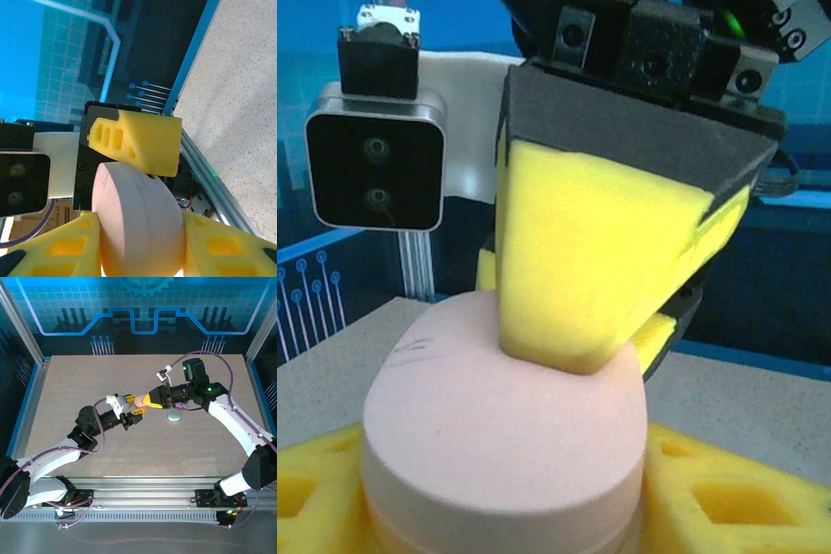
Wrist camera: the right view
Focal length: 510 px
In terms of depth, which comes first from the camera: the case at column 500, row 437 or the point at column 658, row 28? case at column 500, row 437
In terms of depth, which comes first from the camera: the point at column 636, row 484 or the point at column 362, row 76? point at column 636, row 484
In terms of depth, which comes first from the camera: the point at column 393, row 182 or the point at column 737, row 8? point at column 393, row 182
